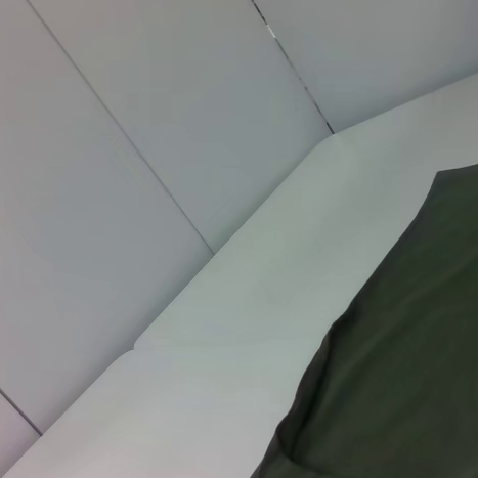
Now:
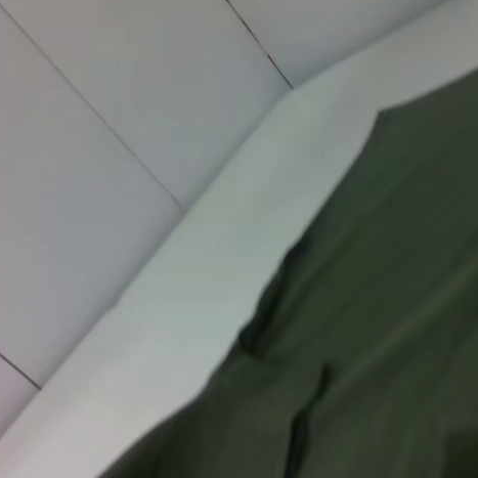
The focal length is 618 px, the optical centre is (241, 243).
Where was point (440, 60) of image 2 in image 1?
out of view
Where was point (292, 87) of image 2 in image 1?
[333, 131]
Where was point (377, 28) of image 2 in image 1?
[432, 80]
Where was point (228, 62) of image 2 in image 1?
[271, 101]
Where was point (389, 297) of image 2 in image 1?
[466, 411]
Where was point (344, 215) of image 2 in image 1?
[401, 291]
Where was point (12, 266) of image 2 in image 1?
[25, 299]
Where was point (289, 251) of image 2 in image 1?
[335, 325]
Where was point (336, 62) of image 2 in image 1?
[384, 112]
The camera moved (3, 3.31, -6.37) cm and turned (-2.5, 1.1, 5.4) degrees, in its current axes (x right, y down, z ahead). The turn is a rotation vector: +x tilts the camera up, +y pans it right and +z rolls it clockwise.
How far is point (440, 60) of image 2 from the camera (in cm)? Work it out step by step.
In image 1: out of view, so can't triangulate
Depth by eye ≈ 78.2 cm
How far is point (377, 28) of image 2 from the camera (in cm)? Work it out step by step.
In image 1: (432, 80)
Lens distortion: small
Corrected for the turn = (432, 80) rotated by (2.5, -1.1, -5.4) degrees = (404, 35)
Disparity in x = 404 - 377 = 27 px
Pixels from centre = 404 - 241 = 163 px
Depth = (focal length × move right - pixels from centre × move ahead) / disparity = (618 × 3 - 163 × (-6.37)) / 27 = (1854 - (-1038.31)) / 27 = 2892.31 / 27 = 107.1 cm
